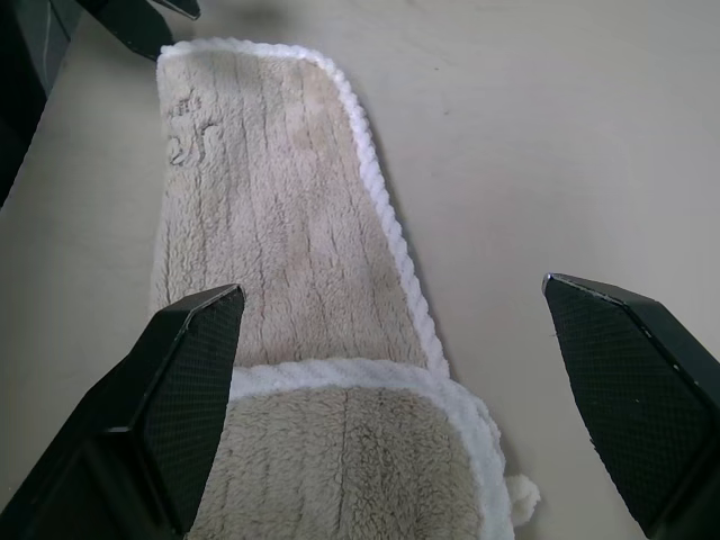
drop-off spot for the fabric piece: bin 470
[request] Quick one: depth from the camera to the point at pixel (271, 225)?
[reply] 20.0 cm
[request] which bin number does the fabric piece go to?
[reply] bin 470
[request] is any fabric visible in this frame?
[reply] yes, there is
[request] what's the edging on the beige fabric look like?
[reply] white, twisted like rope
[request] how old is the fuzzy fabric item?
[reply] can't tell from the photo
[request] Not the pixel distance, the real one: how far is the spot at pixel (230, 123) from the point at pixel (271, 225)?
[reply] 6.8 cm
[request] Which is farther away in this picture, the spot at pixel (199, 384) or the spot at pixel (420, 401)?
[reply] the spot at pixel (420, 401)
